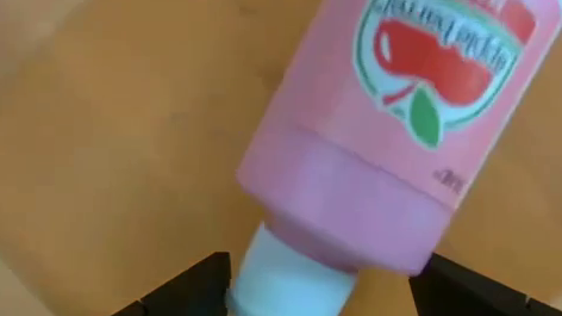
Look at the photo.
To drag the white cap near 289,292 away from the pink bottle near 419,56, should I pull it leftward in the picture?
Yes
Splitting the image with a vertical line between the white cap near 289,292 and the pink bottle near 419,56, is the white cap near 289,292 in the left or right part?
Left
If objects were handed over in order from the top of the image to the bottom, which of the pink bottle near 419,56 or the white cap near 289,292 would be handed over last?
The white cap
